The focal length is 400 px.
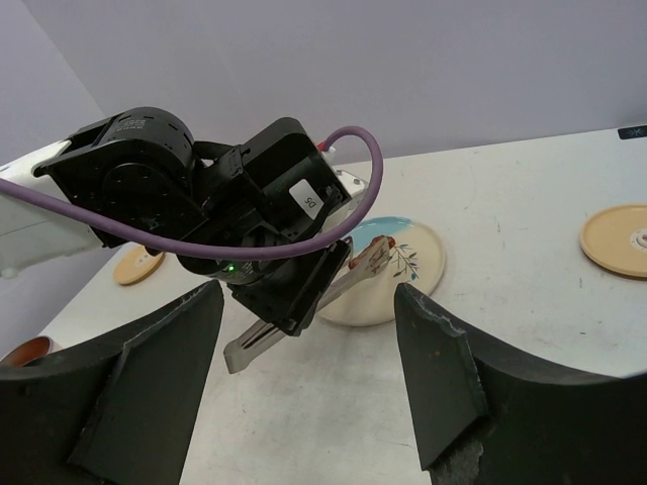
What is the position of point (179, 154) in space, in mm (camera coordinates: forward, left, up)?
(225, 82, 54)

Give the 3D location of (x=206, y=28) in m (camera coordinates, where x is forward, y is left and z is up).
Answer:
(0.743, 0.222, 0.416)

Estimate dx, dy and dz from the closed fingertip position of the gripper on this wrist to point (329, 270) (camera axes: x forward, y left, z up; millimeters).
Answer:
(212, -11, -3)

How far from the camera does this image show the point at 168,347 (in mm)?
100

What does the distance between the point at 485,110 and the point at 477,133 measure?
0.045 meters

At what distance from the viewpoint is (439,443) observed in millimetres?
94

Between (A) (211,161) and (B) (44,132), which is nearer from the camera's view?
(A) (211,161)

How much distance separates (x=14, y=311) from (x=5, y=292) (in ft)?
0.141

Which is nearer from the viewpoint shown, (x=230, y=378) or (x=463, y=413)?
(x=463, y=413)

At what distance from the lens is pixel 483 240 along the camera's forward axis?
0.538 meters

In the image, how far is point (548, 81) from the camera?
0.613m

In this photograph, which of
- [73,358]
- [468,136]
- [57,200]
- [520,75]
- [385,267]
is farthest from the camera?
[468,136]

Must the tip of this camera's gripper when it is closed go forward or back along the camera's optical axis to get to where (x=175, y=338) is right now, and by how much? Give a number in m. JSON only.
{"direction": "back", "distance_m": 0.045}

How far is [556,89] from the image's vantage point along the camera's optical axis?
61.7 centimetres

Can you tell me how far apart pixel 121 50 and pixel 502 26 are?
0.747 metres

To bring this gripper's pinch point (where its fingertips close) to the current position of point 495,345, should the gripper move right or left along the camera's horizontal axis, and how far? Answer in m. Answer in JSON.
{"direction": "right", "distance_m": 0.045}

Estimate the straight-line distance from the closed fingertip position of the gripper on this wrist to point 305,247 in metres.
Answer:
0.075

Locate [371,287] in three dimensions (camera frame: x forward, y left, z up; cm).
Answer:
(53.7, -6.5, -5.3)

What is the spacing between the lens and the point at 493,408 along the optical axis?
0.214 ft

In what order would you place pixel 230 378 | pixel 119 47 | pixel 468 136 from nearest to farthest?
pixel 230 378 → pixel 468 136 → pixel 119 47

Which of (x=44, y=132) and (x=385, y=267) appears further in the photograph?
(x=44, y=132)

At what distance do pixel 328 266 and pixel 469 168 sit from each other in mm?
426

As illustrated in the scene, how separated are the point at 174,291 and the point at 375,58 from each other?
545mm

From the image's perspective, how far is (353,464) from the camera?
0.380 metres

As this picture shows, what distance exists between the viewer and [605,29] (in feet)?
1.788

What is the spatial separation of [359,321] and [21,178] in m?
0.374

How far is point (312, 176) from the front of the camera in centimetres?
25.4
